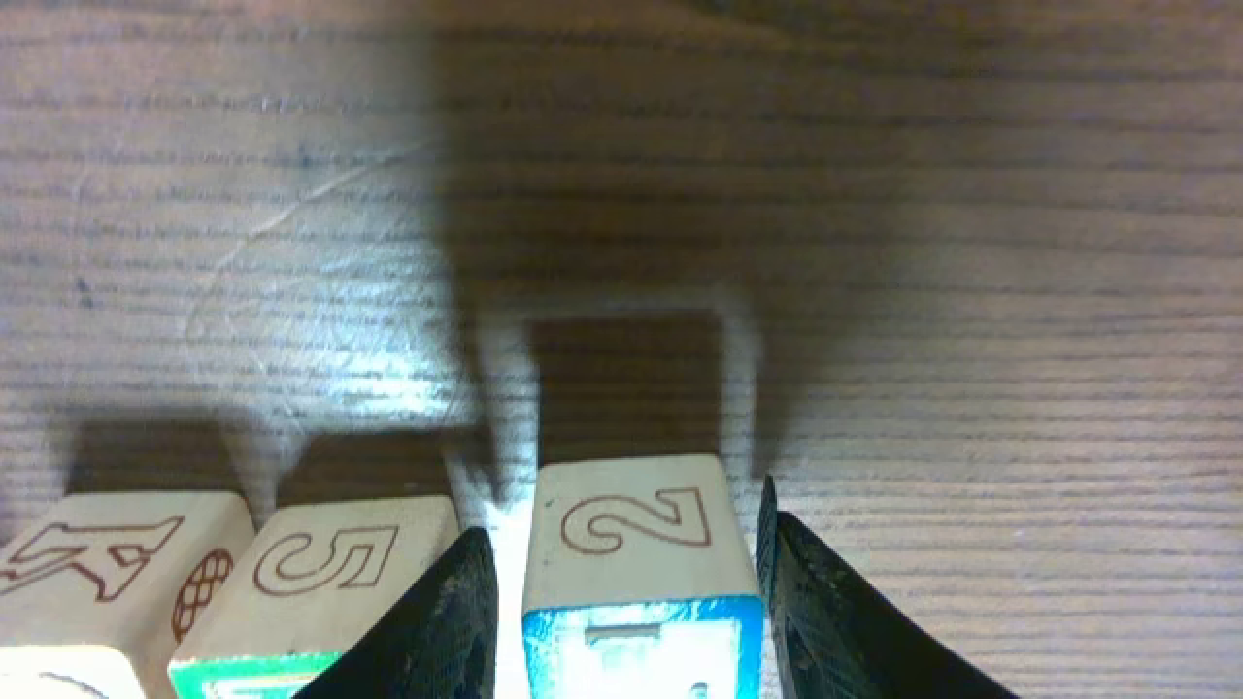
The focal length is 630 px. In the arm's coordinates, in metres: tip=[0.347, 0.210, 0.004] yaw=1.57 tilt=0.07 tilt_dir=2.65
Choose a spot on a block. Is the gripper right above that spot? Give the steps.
Block: pixel (641, 595)
Where the gripper would land: (614, 577)
Error right in the picture ~ 0.003 m
Error up in the picture ~ 0.009 m, after correcting for the viewing angle (in raw pixels, the point is below the landing spot)
Picture right, in the arm's axes = (cos(yaw), sin(yaw)) = (cos(1.57), sin(1.57)) = (0.001, 1.000)
Picture up, in the arm's axes = (-sin(yaw), cos(yaw)) = (-1.000, 0.001)
Move = error right * picture right + error up * picture up = 0.003 * (0.001, 1.000) + 0.009 * (-1.000, 0.001) = (-0.009, 0.003) m
Target = tip + move = (0.347, 0.210) + (-0.009, 0.003) = (0.338, 0.213) m
Length of the move = sqrt((-0.009)**2 + 0.003**2) = 0.009 m
Lined up (within 0.02 m)? 0.009 < 0.02, so yes
